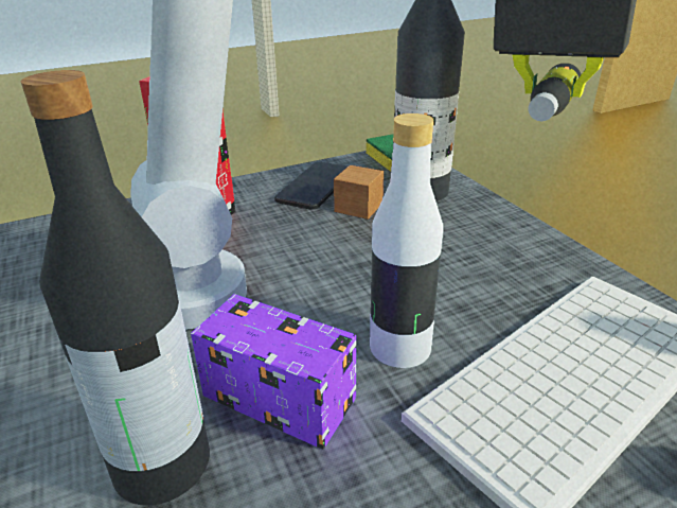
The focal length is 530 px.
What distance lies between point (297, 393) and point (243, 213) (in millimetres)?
410

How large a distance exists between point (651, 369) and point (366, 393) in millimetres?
251

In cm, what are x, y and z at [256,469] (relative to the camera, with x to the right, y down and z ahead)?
(-6.4, 16.7, 41.9)

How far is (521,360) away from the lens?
0.494m

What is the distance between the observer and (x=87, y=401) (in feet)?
1.129

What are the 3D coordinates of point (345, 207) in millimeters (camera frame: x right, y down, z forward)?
(10, -66, 758)

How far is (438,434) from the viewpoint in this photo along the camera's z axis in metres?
0.429

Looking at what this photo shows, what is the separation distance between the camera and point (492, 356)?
497 mm

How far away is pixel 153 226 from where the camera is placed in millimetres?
489

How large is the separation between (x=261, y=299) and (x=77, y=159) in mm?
345

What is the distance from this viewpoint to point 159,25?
1.428ft

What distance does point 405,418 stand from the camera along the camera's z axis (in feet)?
1.471

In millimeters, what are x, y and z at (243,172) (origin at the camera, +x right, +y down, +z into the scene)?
(-433, -370, 2395)

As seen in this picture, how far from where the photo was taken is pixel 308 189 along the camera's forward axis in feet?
2.685

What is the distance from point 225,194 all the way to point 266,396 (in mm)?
378

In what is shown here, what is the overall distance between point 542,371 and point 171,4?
0.444 meters

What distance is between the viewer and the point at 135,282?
0.303 meters
